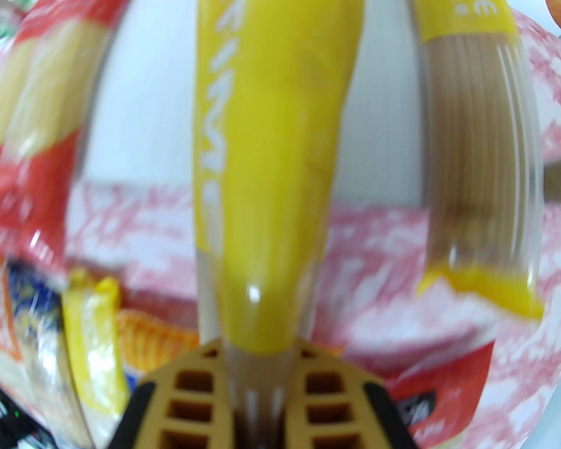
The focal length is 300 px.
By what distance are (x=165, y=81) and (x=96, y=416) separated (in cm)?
33.3

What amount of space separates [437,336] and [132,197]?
0.289m

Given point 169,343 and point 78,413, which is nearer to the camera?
point 169,343

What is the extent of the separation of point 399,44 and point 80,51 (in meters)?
0.212

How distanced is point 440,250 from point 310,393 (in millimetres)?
103

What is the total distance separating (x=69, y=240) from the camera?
24.8 cm

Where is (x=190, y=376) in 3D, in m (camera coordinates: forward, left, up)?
(0.064, 0.018, -0.042)

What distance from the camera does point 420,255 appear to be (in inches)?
7.94

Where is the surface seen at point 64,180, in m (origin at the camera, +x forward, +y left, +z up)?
(0.158, 0.131, 0.021)

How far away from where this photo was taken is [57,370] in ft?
0.698

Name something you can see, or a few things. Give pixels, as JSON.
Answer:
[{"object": "yellow PASTATIME pack", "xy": [271, 176]}]

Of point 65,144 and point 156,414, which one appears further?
point 65,144

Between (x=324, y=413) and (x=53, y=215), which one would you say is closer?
(x=324, y=413)

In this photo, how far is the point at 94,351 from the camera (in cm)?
21.1

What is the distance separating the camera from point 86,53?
0.483 ft

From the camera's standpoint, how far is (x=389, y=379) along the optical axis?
0.591ft

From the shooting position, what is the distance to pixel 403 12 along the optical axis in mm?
145

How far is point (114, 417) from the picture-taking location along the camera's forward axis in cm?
20.8
